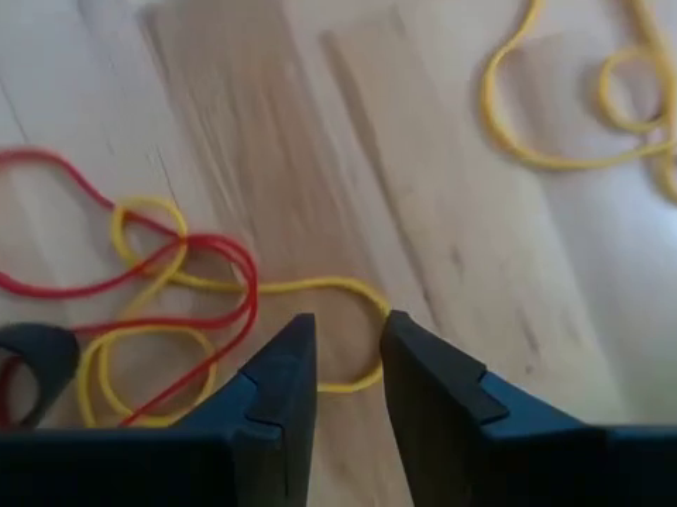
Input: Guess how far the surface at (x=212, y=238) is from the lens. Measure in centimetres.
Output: 12 centimetres
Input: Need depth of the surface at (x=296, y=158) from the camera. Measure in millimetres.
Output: 124 millimetres
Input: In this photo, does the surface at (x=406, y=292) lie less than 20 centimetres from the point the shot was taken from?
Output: yes
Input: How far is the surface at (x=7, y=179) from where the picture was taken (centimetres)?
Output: 11 centimetres
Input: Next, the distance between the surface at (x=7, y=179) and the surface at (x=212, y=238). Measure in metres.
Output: 0.05 metres
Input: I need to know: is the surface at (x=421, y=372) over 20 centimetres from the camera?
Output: no
